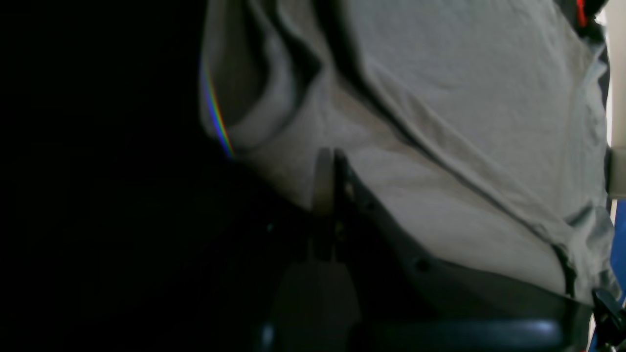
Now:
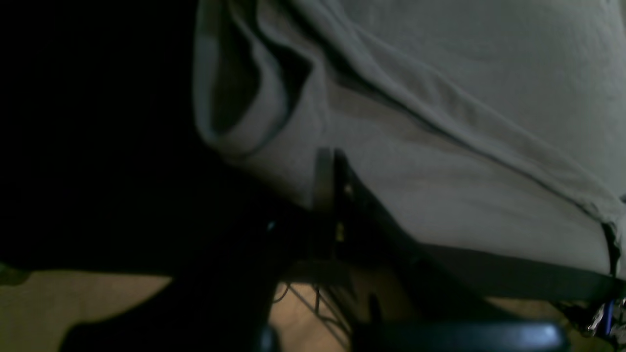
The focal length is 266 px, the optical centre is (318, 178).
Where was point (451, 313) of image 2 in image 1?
on the gripper
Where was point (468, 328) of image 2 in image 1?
on the gripper
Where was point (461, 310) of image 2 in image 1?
on the gripper
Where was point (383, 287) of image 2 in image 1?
on the gripper
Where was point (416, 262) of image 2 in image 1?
on the gripper
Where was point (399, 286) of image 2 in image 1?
on the gripper
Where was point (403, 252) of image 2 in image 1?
on the gripper
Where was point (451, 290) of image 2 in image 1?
on the gripper
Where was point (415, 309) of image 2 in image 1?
on the gripper
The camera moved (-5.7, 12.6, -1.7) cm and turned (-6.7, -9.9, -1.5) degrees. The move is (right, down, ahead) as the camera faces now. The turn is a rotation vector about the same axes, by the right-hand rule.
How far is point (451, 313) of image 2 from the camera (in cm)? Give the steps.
In image 1: it moves with the camera, so can't triangulate
Depth by eye ≈ 5.1 cm
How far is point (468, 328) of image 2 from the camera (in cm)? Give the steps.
In image 1: it moves with the camera, so can't triangulate
Depth by eye ≈ 4.4 cm
